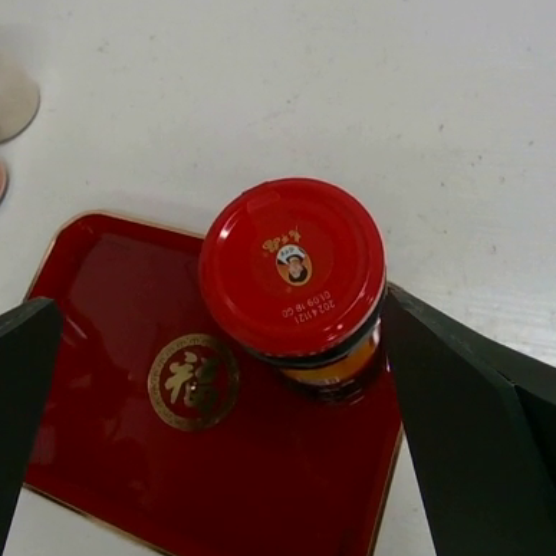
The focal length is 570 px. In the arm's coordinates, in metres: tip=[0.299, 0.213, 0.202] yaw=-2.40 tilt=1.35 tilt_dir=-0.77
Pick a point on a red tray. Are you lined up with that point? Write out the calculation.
Red tray: pixel (240, 474)
Spot straight below the gripper: (259, 352)
Offset right in the picture ≈ -0.043 m
Offset up in the picture ≈ -0.029 m
Picture right, in the arm's axes = (cos(yaw), sin(yaw)) = (cos(-2.40), sin(-2.40)) = (-0.737, -0.675)
Picture up, in the arm's axes = (-sin(yaw), cos(yaw)) = (0.675, -0.737)
Move = offset right · picture right + offset up · picture up = -0.043 · (-0.737, -0.675) + (-0.029) · (0.675, -0.737) = (0.012, 0.050) m
New position = tip + move = (0.299, 0.213) + (0.012, 0.050) = (0.311, 0.263) m
Length of the move = √(0.012² + 0.050²) = 0.051 m
Lined up (within 0.02 m)? 0.051 ≥ 0.02, so no
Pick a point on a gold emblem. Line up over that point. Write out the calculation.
Gold emblem: pixel (196, 369)
Spot straight below the gripper: (259, 352)
Offset right in the picture ≈ -0.068 m
Offset up in the picture ≈ 0.030 m, after correcting for the viewing angle (in raw pixels, the point is below the landing spot)
Picture right, in the arm's axes = (cos(yaw), sin(yaw)) = (cos(-2.40), sin(-2.40)) = (-0.737, -0.675)
Picture up, in the arm's axes = (-sin(yaw), cos(yaw)) = (0.675, -0.737)
Move = offset right · picture right + offset up · picture up = -0.068 · (-0.737, -0.675) + 0.030 · (0.675, -0.737) = (0.070, 0.024) m
New position = tip + move = (0.299, 0.213) + (0.070, 0.024) = (0.369, 0.237) m
Length of the move = √(0.070² + 0.024²) = 0.074 m
Already lined up (within 0.02 m)? 0.074 ≥ 0.02, so no
